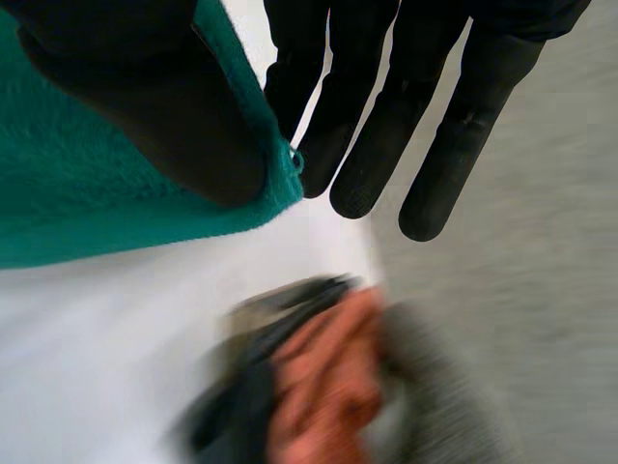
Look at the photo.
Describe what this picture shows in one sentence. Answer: Black gripper fingers are at a teal cloth above a white surface, with a blurry heap of orange and dark fabric nearby.
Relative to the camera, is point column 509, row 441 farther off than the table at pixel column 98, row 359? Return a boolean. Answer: True
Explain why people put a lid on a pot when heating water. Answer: A lid traps heat and steam, so the water boils faster.
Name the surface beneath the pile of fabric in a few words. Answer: A white tabletop
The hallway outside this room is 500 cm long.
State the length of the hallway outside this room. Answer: 500 cm
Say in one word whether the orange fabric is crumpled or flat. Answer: Crumpled
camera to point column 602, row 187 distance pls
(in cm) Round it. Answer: 53 cm.
